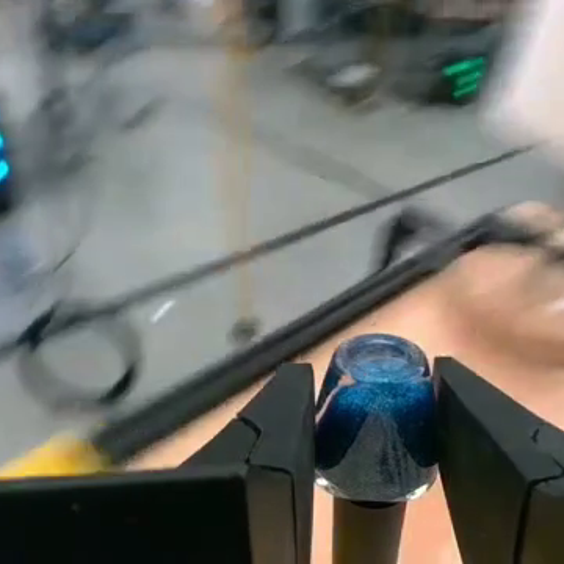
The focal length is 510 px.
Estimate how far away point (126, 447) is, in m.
0.28
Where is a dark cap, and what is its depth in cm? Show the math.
Location: (364, 530)
Edges: (332, 530), (399, 534)
Size in pixels = √((399 − 332)² + (534 − 530)²) = 67 px
Real size ≈ 1.4 cm
Distance from the camera = focal length × real size ÷ size in pixels = 510 × 1.4 ÷ 67 = 10.7 cm
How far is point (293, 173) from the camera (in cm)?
272.3
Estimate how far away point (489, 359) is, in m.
0.41
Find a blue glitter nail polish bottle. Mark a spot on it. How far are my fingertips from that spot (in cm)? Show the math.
Where the fingertips would meet: at (377, 376), depth ≈ 11.0 cm
Blue glitter nail polish bottle: at (372, 422), depth ≈ 9.1 cm
Forward = object depth − fingertip depth = 9.1 − 11.0 = -1.9 cm
Right of the fingertips ≈ -0.3 cm
Down from the fingertips ≈ 0.5 cm
Straight-line distance = √(forward² + right² + down²) = √((-1.9)² + (-0.3)² + 0.5²) = 2.0 cm
